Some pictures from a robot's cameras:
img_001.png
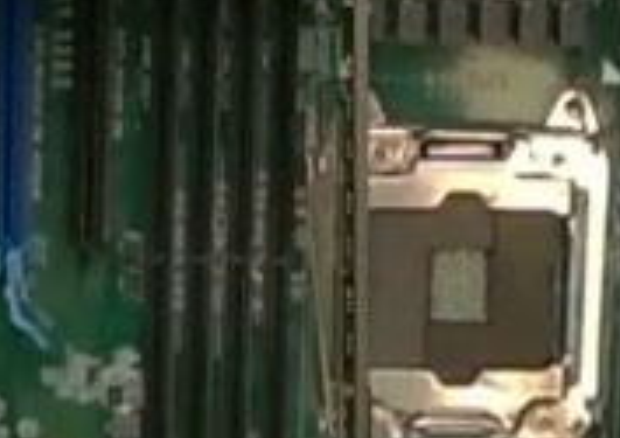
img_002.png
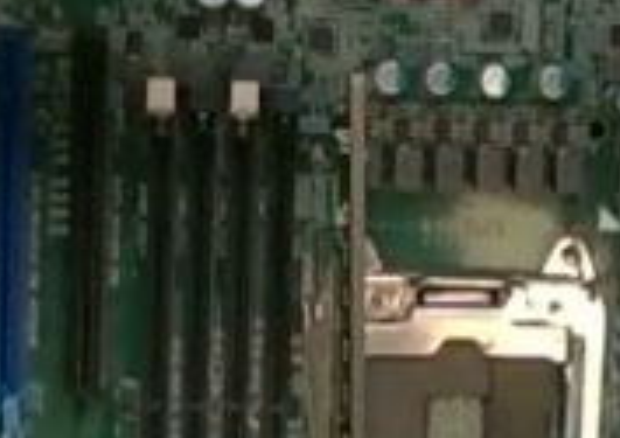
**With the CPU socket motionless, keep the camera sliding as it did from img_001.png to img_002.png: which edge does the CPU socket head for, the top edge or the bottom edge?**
The bottom edge

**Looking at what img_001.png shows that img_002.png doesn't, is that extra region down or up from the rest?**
Down

